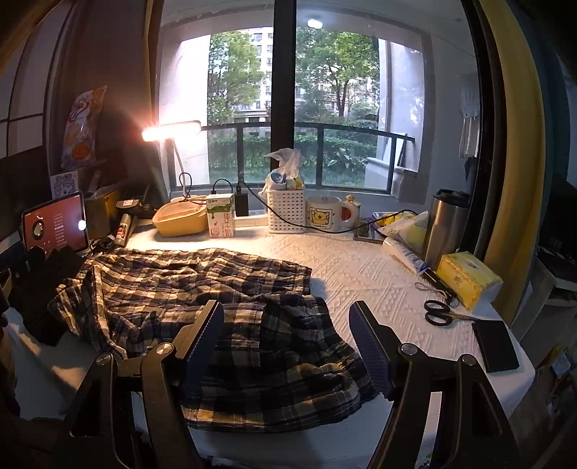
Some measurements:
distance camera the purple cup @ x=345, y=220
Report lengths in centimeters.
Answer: No purple cup visible
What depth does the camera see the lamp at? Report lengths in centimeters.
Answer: Approx. 44.0 centimeters
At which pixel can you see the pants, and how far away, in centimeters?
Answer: x=180, y=278, 35.8 centimeters
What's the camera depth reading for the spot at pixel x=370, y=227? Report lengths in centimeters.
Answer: Approx. 57.0 centimeters
